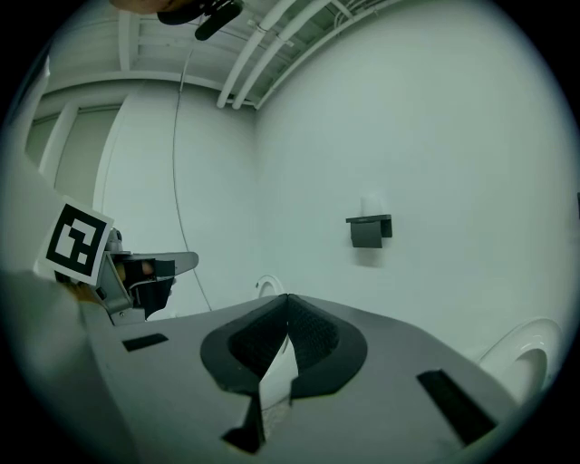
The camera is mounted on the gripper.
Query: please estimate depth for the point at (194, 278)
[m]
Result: I'd say 0.935 m.
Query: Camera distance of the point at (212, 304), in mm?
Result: It's roughly 997 mm from the lens.
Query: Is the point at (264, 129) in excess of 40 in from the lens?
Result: Yes
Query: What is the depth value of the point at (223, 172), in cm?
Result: I'd estimate 113.5 cm.
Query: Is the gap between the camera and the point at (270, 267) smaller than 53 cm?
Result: No
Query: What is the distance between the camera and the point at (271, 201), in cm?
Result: Estimated at 115.4 cm.
